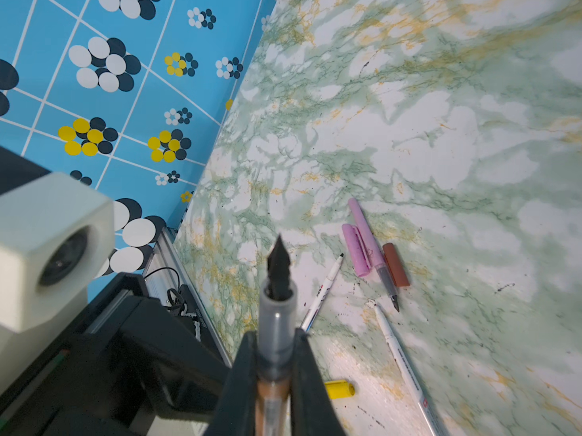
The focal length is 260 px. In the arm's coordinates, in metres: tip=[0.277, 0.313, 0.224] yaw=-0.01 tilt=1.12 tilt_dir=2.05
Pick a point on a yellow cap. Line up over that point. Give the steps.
Yellow cap: pixel (341, 388)
Going straight down, the gripper lands at: (434, 335)
Gap right in the picture ≈ -0.097 m
Gap up in the picture ≈ -0.046 m
Picture right, in the arm's axes = (cos(yaw), sin(yaw)) = (cos(-0.01), sin(-0.01)) = (1.000, -0.010)
Picture up, in the arm's axes = (-sin(yaw), cos(yaw)) = (0.010, 1.000)
Move = gap right × picture right + gap up × picture up = -0.097 × (1.000, -0.010) + (-0.046) × (0.010, 1.000) = (-0.097, -0.045) m
New position = tip + move = (0.277, 0.313) + (-0.097, -0.045) = (0.180, 0.268) m
Distance to move = √((-0.097)² + (-0.045)²) = 0.107 m
Lined up to begin with (within 0.02 m)? 0.107 ≥ 0.02, so no
